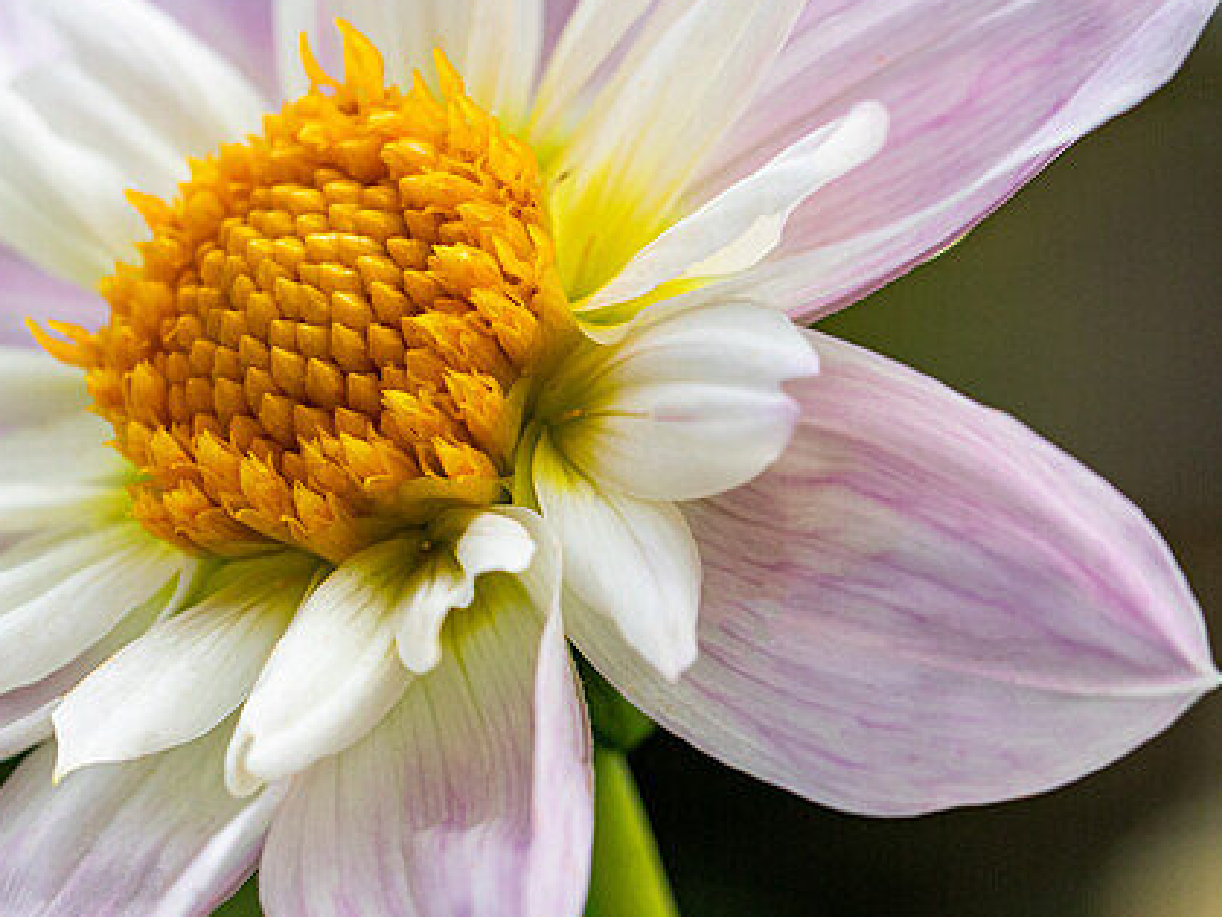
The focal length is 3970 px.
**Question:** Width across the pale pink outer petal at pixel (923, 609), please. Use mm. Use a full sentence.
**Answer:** The real width of the pale pink outer petal at pixel (923, 609) is roughly 18 mm.

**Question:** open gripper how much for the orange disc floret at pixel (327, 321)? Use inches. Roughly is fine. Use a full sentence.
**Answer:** In reality, the orange disc floret at pixel (327, 321) is 1 in wide.

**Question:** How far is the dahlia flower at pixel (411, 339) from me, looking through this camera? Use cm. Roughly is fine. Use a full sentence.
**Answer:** From where the picture was taken, the dahlia flower at pixel (411, 339) is about 18 cm away.

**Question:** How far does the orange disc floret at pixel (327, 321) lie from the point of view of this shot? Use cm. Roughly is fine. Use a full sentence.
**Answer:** The z-distance from the camera to the orange disc floret at pixel (327, 321) is 19 cm.

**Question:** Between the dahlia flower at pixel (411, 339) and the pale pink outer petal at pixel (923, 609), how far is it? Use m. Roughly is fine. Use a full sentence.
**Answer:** The distance separating the pale pink outer petal at pixel (923, 609) and the dahlia flower at pixel (411, 339) is roughly 0.03 m.

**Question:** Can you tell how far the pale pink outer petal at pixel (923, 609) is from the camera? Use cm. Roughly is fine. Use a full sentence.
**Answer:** The distance from the camera to the pale pink outer petal at pixel (923, 609) is 17 cm.

